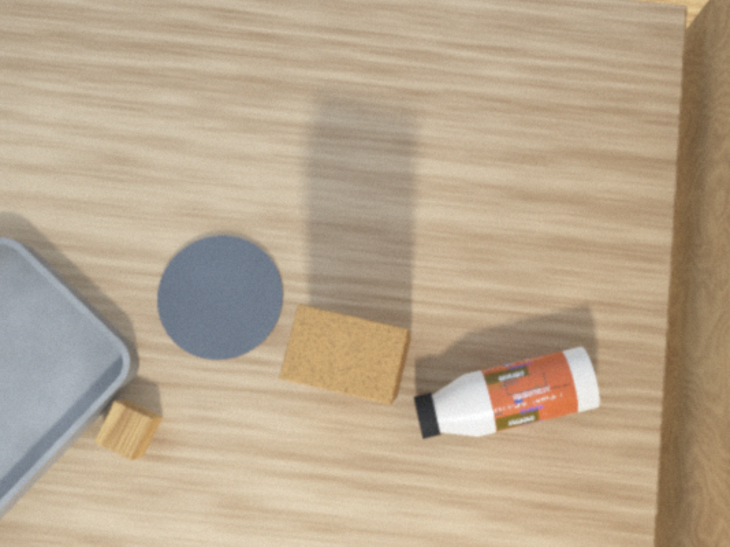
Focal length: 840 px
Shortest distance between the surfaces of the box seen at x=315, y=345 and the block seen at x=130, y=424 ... 10.9cm
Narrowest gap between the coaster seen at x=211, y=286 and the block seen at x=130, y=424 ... 4.8cm
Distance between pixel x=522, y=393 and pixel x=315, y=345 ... 16.7cm
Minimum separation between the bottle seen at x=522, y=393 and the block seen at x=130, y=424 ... 18.1cm
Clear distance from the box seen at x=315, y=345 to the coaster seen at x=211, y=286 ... 3.3cm
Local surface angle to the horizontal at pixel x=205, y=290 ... 0 degrees
